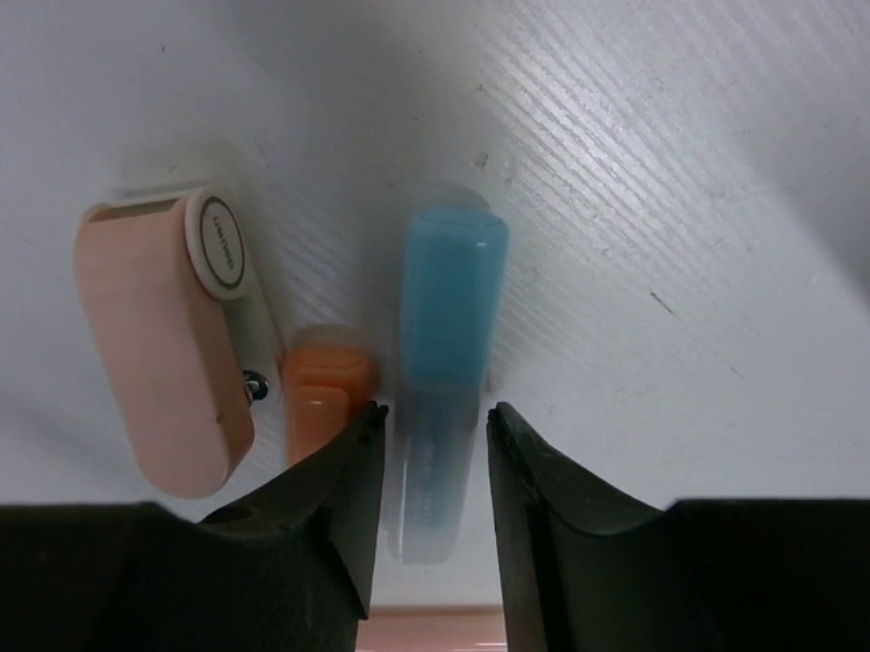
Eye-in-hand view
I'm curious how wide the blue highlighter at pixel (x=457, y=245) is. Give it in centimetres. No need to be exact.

Approximately 2 cm.

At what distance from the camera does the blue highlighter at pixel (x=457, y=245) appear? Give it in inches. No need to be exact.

Approximately 5 in.

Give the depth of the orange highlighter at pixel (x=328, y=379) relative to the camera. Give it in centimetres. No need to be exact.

Approximately 14 cm.

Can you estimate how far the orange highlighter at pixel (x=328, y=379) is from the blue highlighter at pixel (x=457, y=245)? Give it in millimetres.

Approximately 49 mm.

